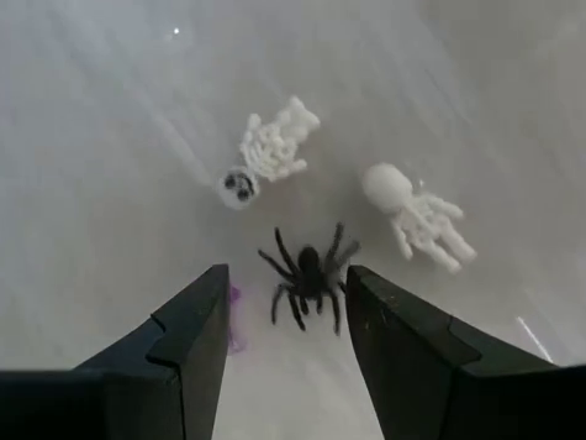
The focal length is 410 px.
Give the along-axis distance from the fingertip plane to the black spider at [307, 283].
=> about 0.7 in
